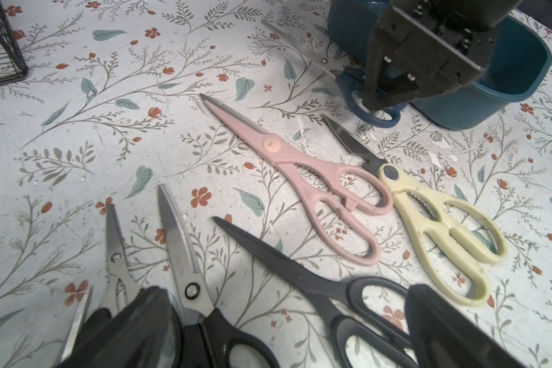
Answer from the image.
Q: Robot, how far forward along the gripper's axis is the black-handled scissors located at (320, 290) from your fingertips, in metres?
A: 0.057
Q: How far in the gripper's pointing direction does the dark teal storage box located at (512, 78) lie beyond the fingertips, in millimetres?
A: 245
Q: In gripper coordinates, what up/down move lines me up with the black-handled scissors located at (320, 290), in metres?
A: 0.074 down
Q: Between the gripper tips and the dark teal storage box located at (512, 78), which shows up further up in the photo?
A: the dark teal storage box located at (512, 78)
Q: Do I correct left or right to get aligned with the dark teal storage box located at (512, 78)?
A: right
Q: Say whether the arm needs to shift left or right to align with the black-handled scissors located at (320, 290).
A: right
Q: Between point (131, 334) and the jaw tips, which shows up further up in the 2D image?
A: the jaw tips
